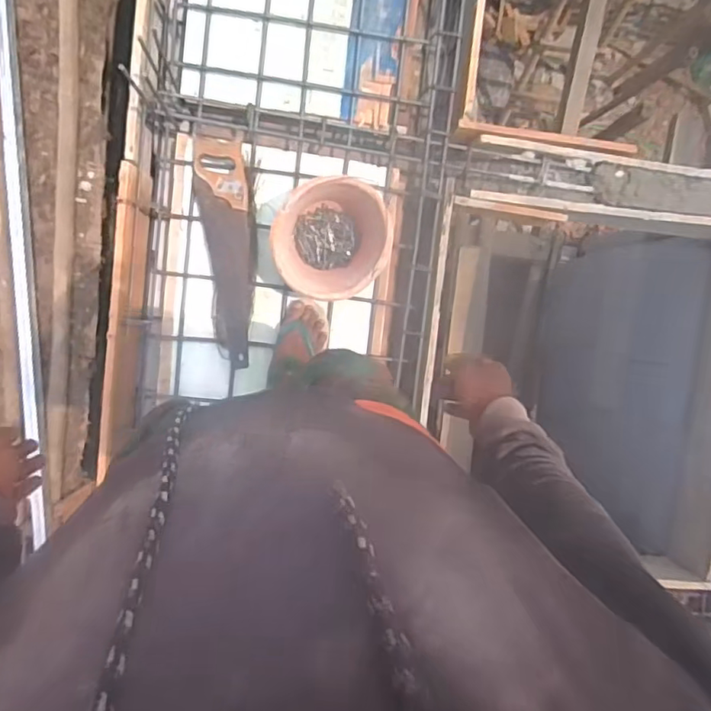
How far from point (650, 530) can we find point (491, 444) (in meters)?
1.558

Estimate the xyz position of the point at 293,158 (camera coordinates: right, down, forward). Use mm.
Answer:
(-152, -482, 1413)

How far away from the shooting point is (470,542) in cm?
26.6

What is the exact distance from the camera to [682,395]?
1.789m

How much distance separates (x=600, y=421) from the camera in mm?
2150

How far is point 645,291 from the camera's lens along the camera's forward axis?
199.4 cm

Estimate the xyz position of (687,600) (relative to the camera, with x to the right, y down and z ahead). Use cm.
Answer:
(98.5, 72.5, 171.5)

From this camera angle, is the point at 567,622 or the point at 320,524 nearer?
the point at 567,622

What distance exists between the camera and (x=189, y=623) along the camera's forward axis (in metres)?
0.216

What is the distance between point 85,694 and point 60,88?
189.7 centimetres

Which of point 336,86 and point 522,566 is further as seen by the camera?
point 336,86

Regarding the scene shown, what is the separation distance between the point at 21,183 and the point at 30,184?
92mm

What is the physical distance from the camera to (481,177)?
1462 millimetres

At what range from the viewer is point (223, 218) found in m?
1.338

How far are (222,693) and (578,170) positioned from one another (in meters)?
1.475

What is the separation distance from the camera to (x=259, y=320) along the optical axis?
54.74 inches

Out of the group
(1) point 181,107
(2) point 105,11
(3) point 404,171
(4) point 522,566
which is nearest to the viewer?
(4) point 522,566

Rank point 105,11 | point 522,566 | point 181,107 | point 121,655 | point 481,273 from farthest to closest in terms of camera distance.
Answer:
point 481,273 → point 105,11 → point 181,107 → point 522,566 → point 121,655

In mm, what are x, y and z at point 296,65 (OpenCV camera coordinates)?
(-142, -696, 1386)

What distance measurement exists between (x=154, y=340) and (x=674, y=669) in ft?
4.334

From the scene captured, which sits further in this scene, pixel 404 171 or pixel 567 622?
pixel 404 171

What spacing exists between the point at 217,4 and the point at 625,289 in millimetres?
1616

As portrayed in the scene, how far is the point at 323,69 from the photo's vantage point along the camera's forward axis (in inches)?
54.68
